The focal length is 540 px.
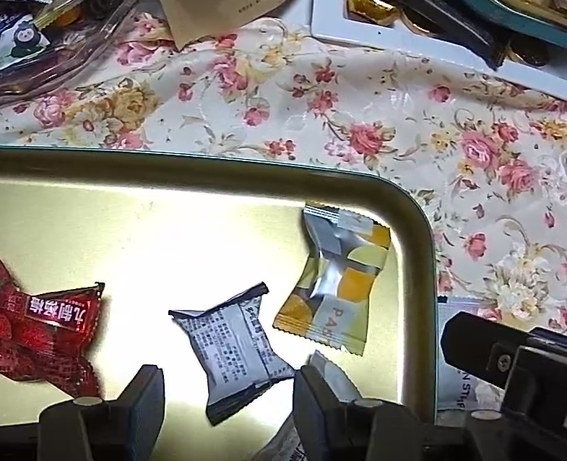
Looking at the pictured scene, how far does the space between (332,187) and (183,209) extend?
84 millimetres

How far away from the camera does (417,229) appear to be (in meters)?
0.293

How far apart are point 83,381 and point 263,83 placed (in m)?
0.198

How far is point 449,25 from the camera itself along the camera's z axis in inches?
13.63

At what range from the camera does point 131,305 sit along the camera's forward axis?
0.275 meters

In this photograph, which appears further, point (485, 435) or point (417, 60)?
point (417, 60)

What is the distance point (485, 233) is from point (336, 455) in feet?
0.838

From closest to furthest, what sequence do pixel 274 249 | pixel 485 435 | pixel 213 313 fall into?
pixel 485 435 < pixel 213 313 < pixel 274 249

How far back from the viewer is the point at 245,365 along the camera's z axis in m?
0.255

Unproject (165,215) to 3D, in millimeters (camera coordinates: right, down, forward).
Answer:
(-65, -8, 292)

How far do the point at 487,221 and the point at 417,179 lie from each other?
5.3 centimetres

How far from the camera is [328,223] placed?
29.5 cm

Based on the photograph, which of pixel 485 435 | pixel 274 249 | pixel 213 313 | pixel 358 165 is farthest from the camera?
pixel 358 165

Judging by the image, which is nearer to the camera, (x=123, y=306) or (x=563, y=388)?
(x=563, y=388)

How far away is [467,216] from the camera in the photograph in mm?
324

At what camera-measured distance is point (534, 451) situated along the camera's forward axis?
0.081m

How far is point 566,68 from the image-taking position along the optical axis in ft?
1.208

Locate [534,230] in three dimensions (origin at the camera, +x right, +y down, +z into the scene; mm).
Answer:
(166, -1, 329)

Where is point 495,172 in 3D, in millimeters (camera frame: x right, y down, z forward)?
(141, -39, 339)

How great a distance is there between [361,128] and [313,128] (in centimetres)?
3.1

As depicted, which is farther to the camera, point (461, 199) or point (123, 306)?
point (461, 199)

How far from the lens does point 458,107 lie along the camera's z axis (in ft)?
1.157

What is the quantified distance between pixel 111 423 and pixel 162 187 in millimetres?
210
